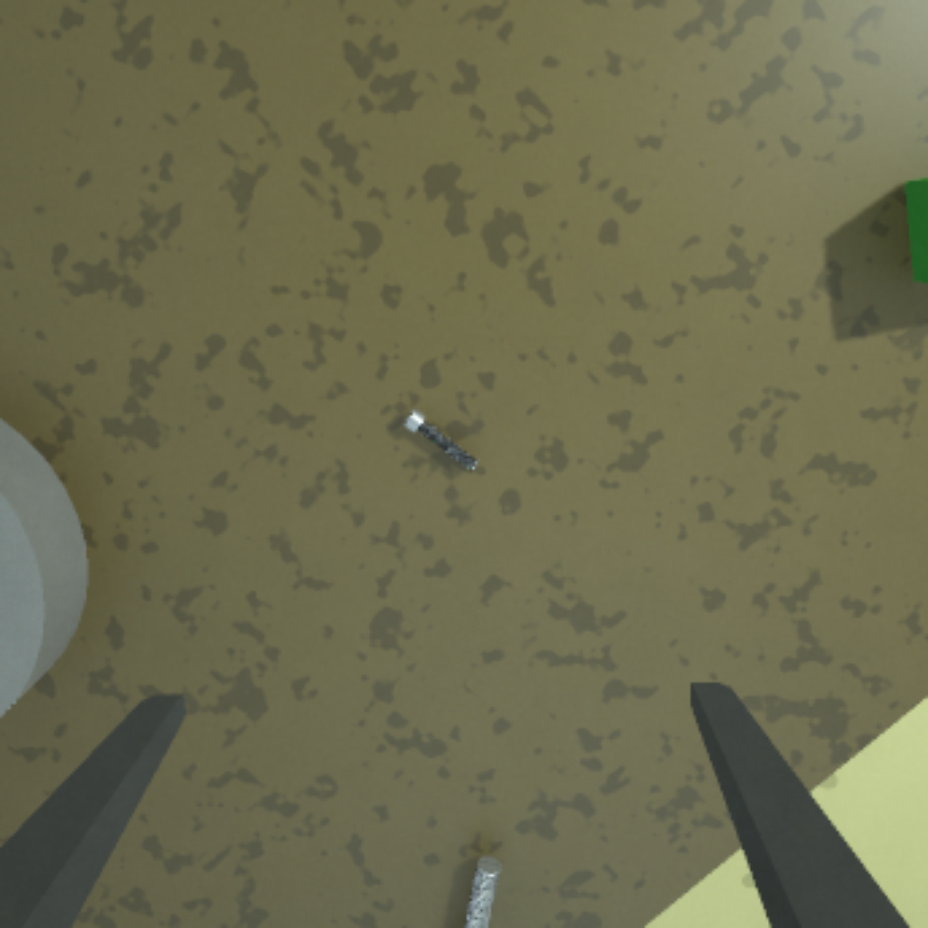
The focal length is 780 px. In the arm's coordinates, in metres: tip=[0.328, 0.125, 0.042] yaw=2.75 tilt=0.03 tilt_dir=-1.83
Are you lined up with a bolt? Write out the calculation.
Bolt: at (438, 438)
Where the gripper would land: (467, 456)
Offset right in the picture ≈ -0.009 m
Offset up in the picture ≈ 0.005 m
Picture right, in the arm's axes = (cos(yaw), sin(yaw)) = (cos(2.75), sin(2.75)) = (-0.924, 0.382)
Picture up, in the arm's axes = (-sin(yaw), cos(yaw)) = (-0.382, -0.924)
Move = offset right × picture right + offset up × picture up = -0.009 × (-0.924, 0.382) + 0.005 × (-0.382, -0.924) = (0.006, -0.008) m
Goal = tip + move = (0.328, 0.125) + (0.006, -0.008) = (0.334, 0.117) m
Length of the move = √(0.006² + (-0.008)²) = 0.010 m
Lined up (within 0.02 m)? 0.010 < 0.02, so yes
